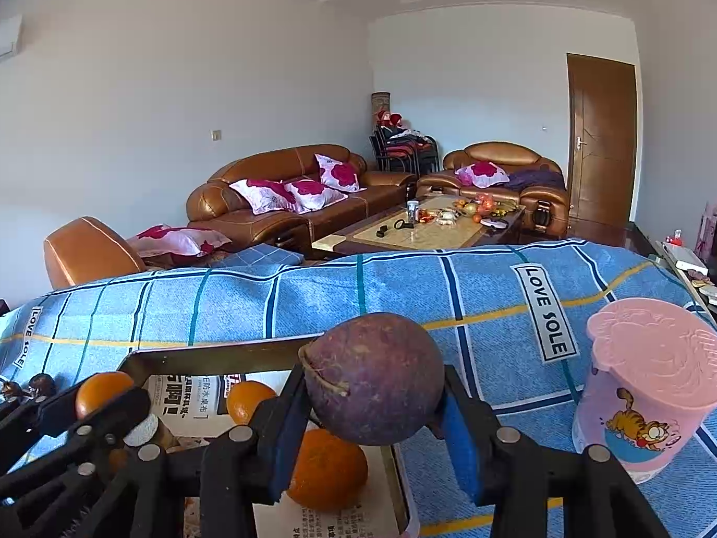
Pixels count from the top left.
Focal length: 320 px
### Tell me the width of the purple-brown fruit in the real world.
Options: 7.1 cm | 4.4 cm
4.4 cm

### Quick one: the cartoon cat or the purple-brown fruit, which is farther out from the camera?
Options: the purple-brown fruit | the cartoon cat
the cartoon cat

